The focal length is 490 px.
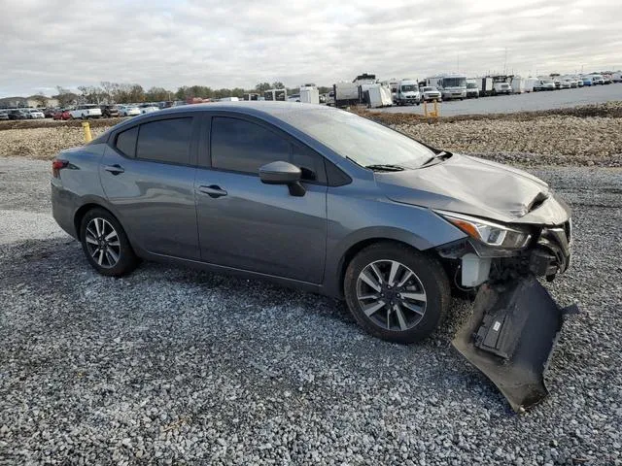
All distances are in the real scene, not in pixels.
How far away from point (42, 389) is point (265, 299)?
1.85 metres

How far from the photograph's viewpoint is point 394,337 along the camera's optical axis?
3555 mm

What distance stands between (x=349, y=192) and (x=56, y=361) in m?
2.43

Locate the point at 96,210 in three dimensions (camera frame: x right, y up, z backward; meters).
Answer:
(-2.16, 0.23, -4.98)

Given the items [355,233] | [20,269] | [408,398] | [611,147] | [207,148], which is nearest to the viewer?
[408,398]

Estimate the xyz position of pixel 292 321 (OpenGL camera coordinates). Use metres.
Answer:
(-0.15, -0.72, -4.00)

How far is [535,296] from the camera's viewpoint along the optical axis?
11.1 feet

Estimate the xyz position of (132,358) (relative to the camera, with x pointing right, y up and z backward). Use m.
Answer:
(-1.28, -0.90, -3.54)

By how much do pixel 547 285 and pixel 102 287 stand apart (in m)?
4.17

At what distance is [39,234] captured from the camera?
685cm

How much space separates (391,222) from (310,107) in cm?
180

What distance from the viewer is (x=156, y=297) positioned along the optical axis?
4547 millimetres

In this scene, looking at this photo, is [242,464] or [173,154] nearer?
[242,464]

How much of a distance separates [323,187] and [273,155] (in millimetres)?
541

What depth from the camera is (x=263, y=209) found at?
12.8ft

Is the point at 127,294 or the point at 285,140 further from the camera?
the point at 127,294

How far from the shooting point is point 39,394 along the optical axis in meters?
3.17

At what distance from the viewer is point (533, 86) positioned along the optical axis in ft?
244

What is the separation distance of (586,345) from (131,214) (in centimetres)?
394

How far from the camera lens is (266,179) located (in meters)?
3.65

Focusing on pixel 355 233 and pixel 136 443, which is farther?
pixel 355 233

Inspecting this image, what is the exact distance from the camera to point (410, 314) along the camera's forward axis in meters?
3.51

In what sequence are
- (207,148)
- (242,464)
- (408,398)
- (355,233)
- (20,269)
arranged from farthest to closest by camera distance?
(20,269) → (207,148) → (355,233) → (408,398) → (242,464)
